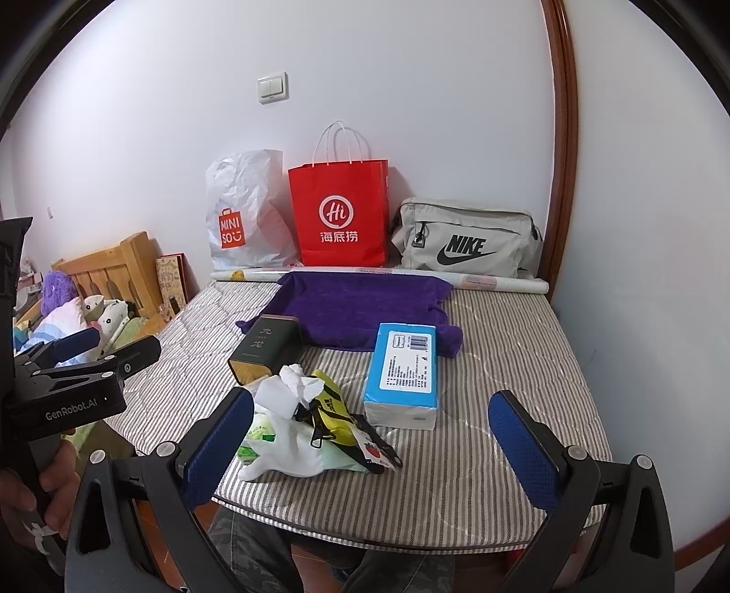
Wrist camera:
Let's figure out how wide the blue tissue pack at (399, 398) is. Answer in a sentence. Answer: The estimated width of the blue tissue pack at (399, 398) is 0.088 metres.
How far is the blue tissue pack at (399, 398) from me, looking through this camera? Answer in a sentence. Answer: Seen from the camera, the blue tissue pack at (399, 398) lies at a depth of 0.323 metres.
